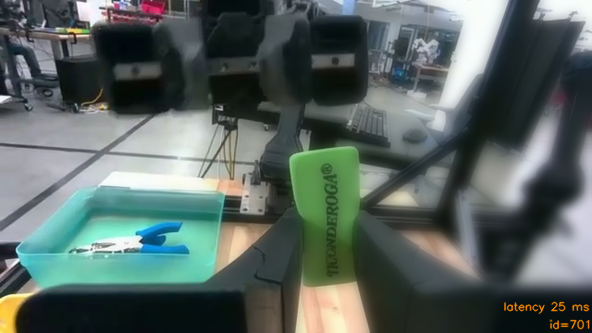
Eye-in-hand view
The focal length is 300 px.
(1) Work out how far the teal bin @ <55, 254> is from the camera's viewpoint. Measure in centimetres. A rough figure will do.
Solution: Approx. 43 centimeters.
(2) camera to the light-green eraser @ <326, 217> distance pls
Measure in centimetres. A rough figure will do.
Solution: Approx. 10 centimeters.
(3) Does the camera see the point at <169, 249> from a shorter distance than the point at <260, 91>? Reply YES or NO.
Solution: NO.
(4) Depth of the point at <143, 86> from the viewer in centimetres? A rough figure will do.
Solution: Approx. 18 centimeters.
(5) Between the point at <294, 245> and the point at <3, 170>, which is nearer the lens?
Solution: The point at <294, 245>.
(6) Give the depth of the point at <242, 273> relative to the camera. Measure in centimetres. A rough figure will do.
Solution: Approx. 6 centimeters.
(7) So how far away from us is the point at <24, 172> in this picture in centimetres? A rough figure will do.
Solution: Approx. 230 centimeters.
